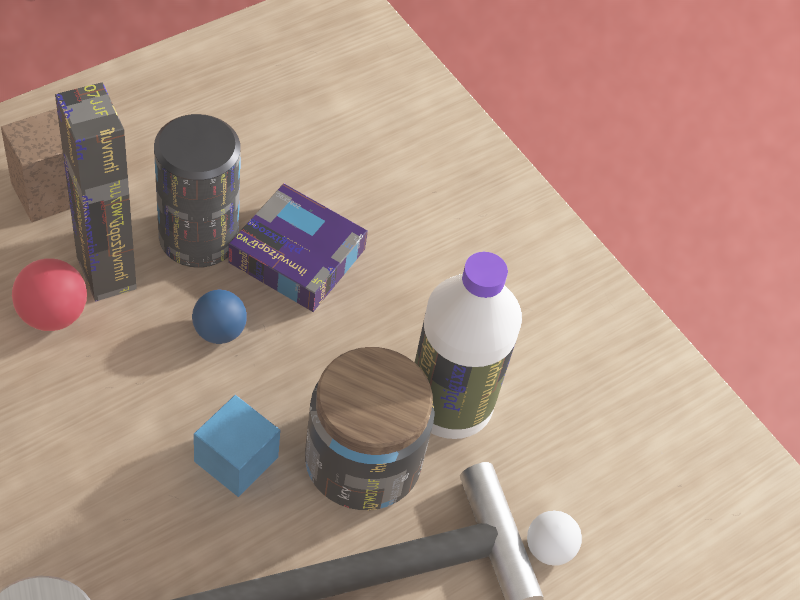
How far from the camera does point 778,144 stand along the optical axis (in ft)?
7.47

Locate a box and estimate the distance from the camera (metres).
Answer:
(97, 189), 1.026 metres

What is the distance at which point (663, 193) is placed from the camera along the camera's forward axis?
219.3 centimetres

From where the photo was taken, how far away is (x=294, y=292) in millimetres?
1147

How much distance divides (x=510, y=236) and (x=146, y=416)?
35.1 cm

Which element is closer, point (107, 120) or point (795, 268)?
point (107, 120)

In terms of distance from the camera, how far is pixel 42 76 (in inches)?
86.24

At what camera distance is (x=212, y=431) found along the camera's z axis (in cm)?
103.2

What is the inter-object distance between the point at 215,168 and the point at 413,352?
0.22 metres

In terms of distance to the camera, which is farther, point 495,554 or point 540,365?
point 540,365

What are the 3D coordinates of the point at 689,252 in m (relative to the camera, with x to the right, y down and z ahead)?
(0.436, -0.072, 2.132)

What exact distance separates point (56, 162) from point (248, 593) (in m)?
0.39

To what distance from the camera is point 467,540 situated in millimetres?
1026

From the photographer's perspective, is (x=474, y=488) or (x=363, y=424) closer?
(x=363, y=424)

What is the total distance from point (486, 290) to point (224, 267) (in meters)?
0.29

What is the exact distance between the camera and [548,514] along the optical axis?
103.4 cm

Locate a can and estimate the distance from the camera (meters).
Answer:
(197, 189), 1.078 meters

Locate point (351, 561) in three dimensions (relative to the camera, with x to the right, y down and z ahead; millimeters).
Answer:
(-35, 186, 1007)

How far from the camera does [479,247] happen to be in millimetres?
1210
